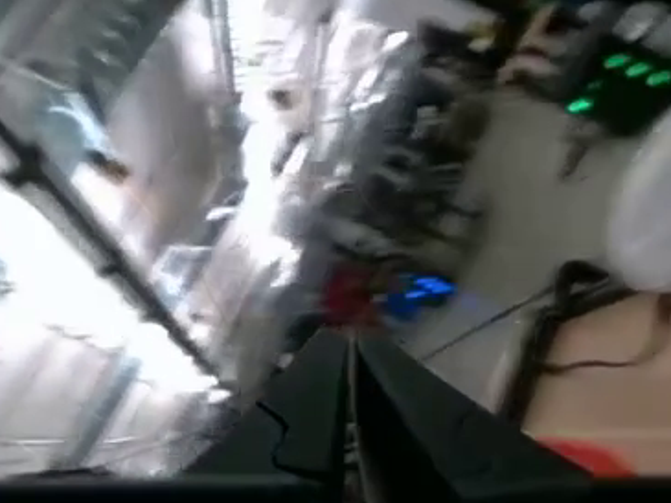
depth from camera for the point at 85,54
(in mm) 2750 mm
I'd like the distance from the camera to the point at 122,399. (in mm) 4571 mm
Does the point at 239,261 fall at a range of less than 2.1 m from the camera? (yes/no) no
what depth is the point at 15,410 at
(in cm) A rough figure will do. 365 cm
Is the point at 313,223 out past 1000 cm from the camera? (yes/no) no
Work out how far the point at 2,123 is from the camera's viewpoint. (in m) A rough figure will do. 1.81 m
